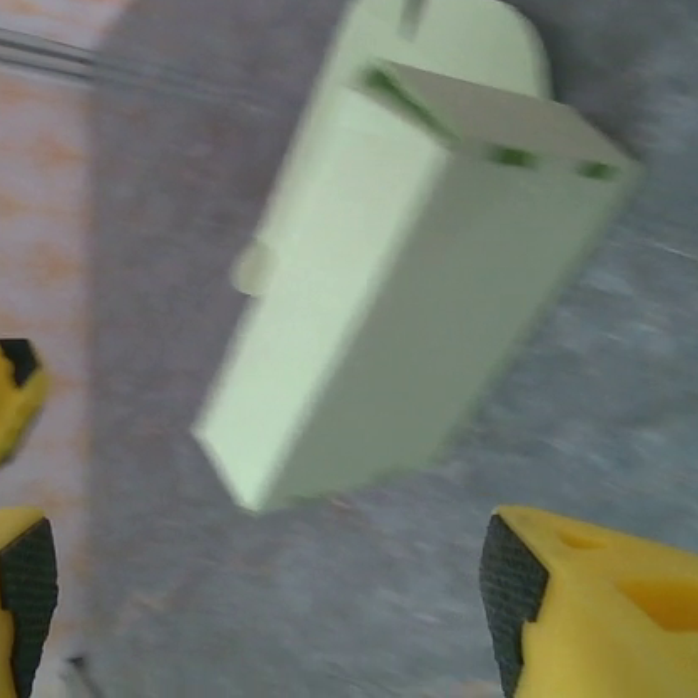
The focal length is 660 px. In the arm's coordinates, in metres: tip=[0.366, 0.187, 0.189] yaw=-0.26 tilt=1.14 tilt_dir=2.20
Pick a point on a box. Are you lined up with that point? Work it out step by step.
Box: pixel (409, 295)
Spot straight below the gripper: right of the image
Error right in the image ≈ -0.058 m
Error up in the image ≈ 0.049 m
Image right, in the arm's axes = (cos(yaw), sin(yaw)) = (cos(-0.26), sin(-0.26)) = (0.966, -0.257)
Image up, in the arm's axes = (-sin(yaw), cos(yaw)) = (0.257, 0.966)
Move = error right * image right + error up * image up = -0.058 * (0.966, -0.257) + 0.049 * (0.257, 0.966) = (-0.043, 0.062) m
Target = tip + move = (0.366, 0.187) + (-0.043, 0.062) = (0.323, 0.249) m
Distance to move = sqrt((-0.043)^2 + 0.062^2) = 0.075 m
Lined up (within 0.02 m)? 0.075 >= 0.02, so no
